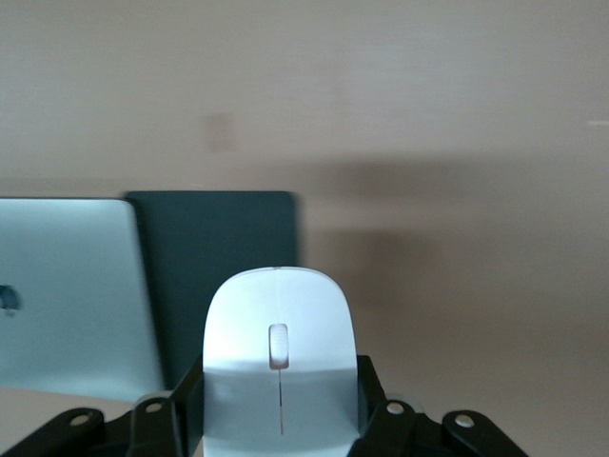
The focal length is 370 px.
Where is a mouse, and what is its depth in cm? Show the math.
Pixel: (278, 357)
Edge pixels: (203, 361), (356, 361)
Apparent size = 356 − 203 = 153 px
True size ≈ 5.7 cm
Depth = focal length × true size / apparent size = 370 × 5.7 / 153 = 13.8 cm
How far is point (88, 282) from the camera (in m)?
0.342
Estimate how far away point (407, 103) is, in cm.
25.8
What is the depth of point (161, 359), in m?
0.363
